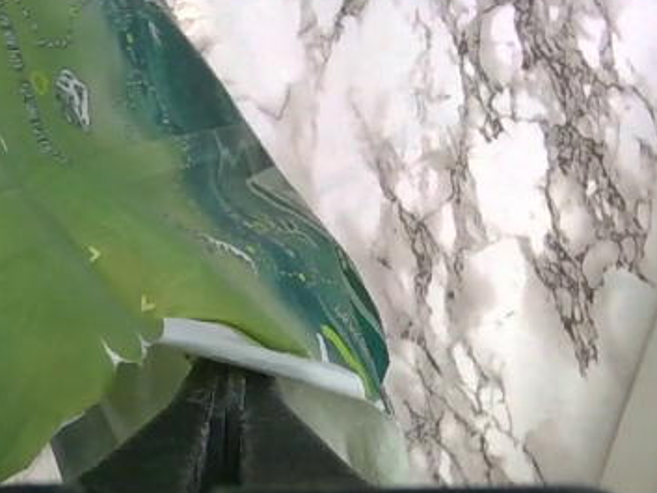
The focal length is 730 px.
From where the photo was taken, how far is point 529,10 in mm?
373

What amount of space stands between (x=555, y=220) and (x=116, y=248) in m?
0.29

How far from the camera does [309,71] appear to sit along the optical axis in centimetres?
34.7

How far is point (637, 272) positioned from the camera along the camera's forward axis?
1.231 ft

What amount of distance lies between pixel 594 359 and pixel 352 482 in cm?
31.6

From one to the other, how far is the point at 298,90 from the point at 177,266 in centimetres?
23.4

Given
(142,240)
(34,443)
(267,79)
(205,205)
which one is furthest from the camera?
(267,79)

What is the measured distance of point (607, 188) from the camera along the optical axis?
0.38 metres

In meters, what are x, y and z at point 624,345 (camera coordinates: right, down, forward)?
(0.145, 0.049, 0.371)

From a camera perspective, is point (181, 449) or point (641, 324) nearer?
point (181, 449)

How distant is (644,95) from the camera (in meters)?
0.38

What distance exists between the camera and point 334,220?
1.129ft

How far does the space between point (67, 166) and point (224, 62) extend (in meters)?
0.23

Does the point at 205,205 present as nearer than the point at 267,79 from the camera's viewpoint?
Yes

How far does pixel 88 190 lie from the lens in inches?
4.67

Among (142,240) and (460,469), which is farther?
(460,469)

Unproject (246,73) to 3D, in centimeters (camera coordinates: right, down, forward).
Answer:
(-3.9, -8.1, 34.1)

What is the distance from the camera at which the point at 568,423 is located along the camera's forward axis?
36.2 cm

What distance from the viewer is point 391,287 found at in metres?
0.35

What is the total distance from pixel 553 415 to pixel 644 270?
8.6cm

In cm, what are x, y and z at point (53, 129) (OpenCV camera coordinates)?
(-4.6, -1.9, 11.8)

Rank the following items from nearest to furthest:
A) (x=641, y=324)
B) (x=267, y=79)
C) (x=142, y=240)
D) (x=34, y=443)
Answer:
(x=34, y=443)
(x=142, y=240)
(x=267, y=79)
(x=641, y=324)
